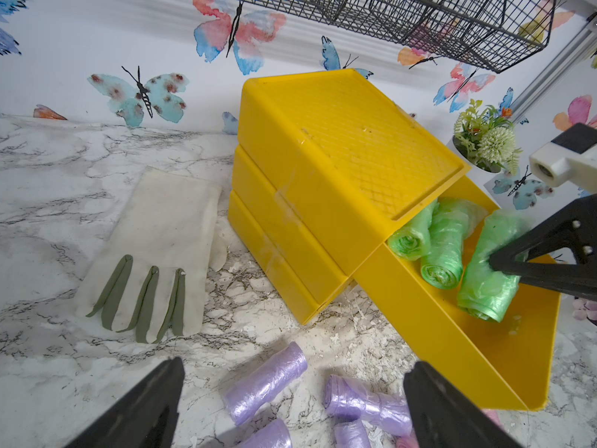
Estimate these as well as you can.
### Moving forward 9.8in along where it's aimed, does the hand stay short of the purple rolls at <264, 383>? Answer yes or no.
no

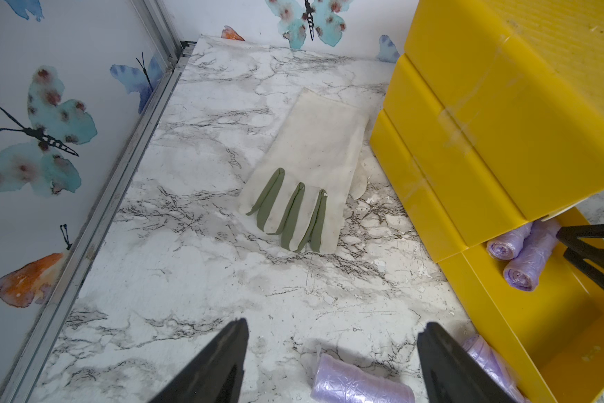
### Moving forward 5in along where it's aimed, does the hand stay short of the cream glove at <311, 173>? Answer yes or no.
yes

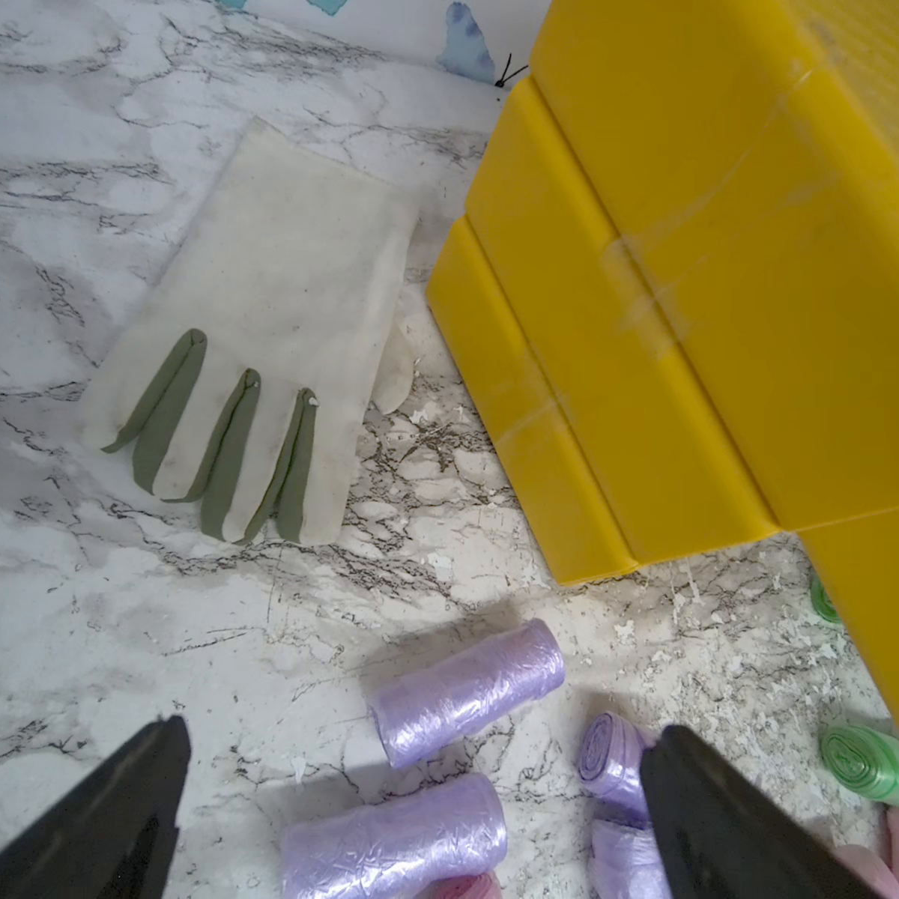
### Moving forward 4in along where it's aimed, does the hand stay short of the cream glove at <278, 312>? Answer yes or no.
yes

